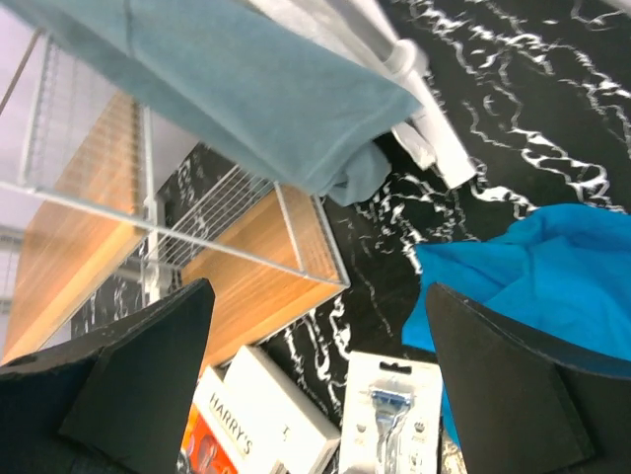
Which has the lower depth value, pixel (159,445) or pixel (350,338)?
pixel (159,445)
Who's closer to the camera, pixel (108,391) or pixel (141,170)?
pixel (108,391)
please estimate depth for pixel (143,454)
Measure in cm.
9.2 cm
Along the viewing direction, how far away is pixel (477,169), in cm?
38.8 cm
